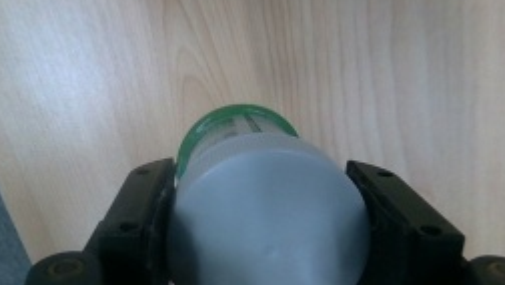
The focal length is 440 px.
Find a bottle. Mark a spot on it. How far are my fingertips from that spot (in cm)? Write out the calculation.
Where the fingertips would meet: pixel (250, 201), depth: about 11.2 cm
Bottle: pixel (267, 249), depth: about 7.7 cm
Ahead = object depth - fingertip depth = 7.7 - 11.2 = -3.5 cm
Right of the fingertips: about 0.0 cm
Down from the fingertips: about 0.6 cm
Total distance = sqrt(ahead^2 + right^2 + down^2) = sqrt((-3.5)^2 + 0.0^2 + 0.6^2) = 3.6 cm
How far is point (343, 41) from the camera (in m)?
0.235
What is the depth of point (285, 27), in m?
0.231
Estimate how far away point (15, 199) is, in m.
0.257
